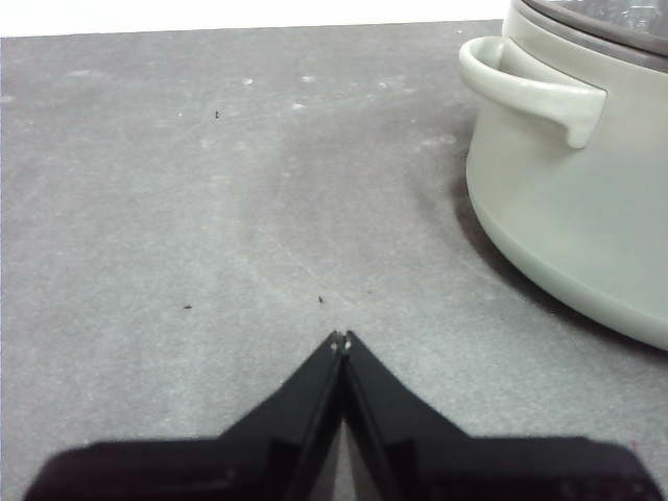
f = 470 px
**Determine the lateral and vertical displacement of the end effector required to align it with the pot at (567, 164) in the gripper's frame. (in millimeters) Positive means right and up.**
+98, +35

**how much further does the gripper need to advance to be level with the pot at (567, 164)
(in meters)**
0.092

